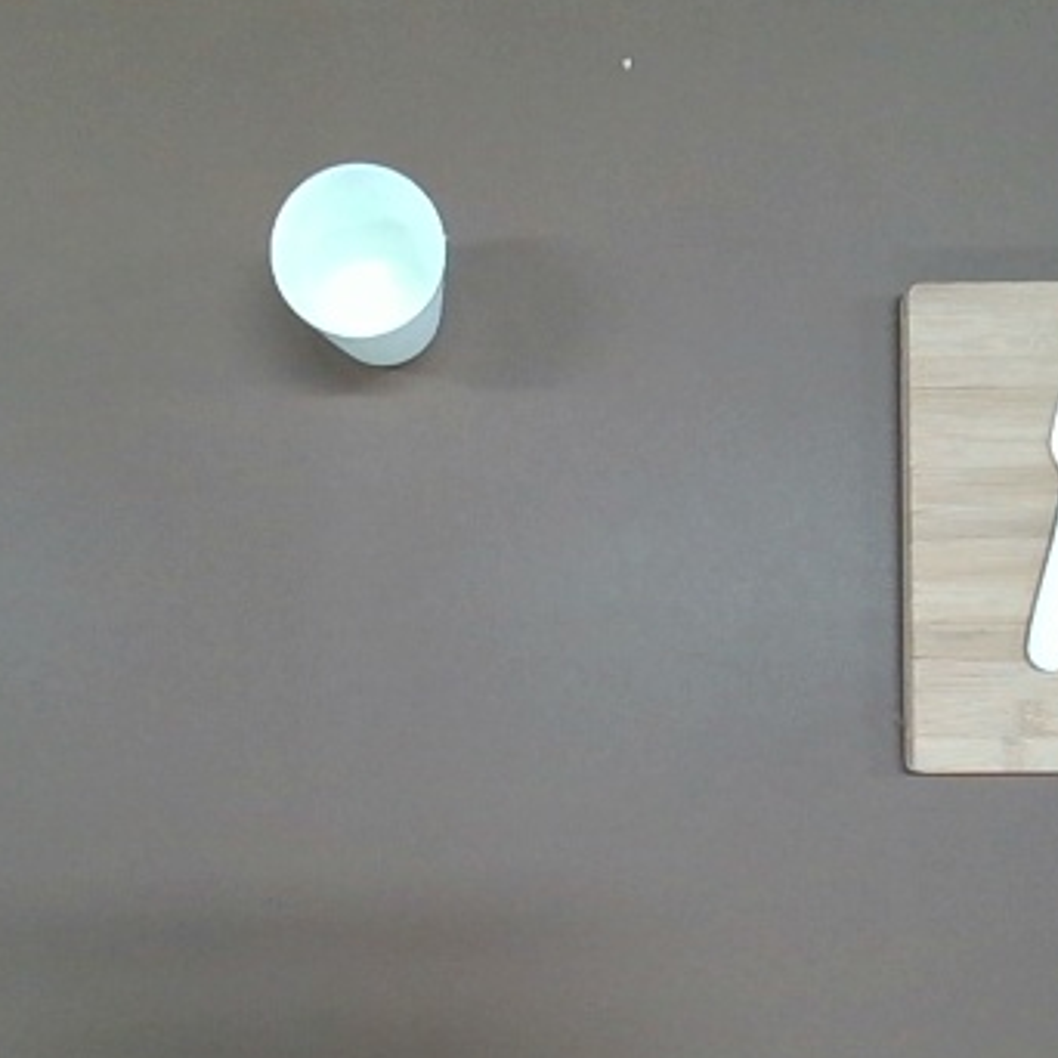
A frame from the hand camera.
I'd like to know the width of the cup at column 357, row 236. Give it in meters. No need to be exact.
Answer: 0.08 m
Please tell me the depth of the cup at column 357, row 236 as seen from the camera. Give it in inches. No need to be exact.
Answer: 23 in
